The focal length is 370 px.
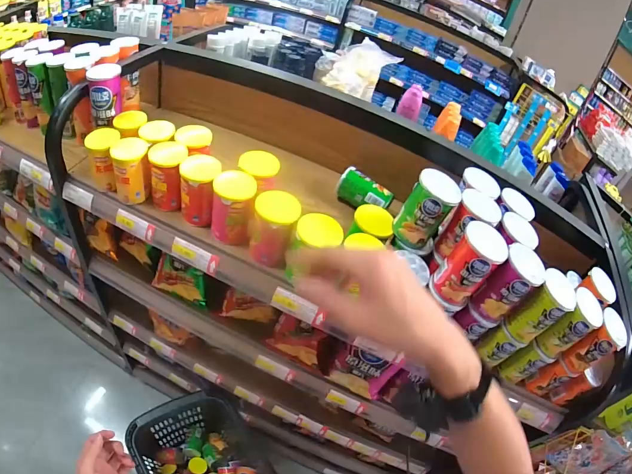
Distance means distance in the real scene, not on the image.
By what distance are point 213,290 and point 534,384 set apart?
2.403 feet

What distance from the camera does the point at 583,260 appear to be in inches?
28.91

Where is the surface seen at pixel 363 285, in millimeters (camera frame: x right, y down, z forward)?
(39, 39, 295)

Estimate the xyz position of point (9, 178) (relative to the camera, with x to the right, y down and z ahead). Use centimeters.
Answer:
(-100.3, -22.0, 89.1)

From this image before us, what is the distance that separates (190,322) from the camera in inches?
33.51

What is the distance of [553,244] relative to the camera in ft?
2.482

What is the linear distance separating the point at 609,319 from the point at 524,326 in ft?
0.551

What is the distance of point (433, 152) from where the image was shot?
0.791 m

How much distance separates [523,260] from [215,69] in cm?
80.8

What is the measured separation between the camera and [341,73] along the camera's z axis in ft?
2.719

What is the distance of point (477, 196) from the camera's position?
1.790 feet

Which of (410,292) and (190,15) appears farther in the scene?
(190,15)

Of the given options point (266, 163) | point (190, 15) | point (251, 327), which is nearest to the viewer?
point (266, 163)

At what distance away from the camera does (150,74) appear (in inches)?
33.03

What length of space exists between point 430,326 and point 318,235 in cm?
27.8

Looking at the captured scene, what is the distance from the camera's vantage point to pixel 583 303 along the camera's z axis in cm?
46.2

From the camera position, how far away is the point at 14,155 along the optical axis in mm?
696

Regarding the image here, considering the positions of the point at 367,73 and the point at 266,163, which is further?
the point at 367,73

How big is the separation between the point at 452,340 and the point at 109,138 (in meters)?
0.655

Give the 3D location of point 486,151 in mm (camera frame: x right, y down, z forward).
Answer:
(475, -241, 919)

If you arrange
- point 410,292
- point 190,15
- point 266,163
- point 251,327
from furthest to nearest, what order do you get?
point 190,15 > point 251,327 > point 266,163 > point 410,292

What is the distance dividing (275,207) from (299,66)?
0.571 meters
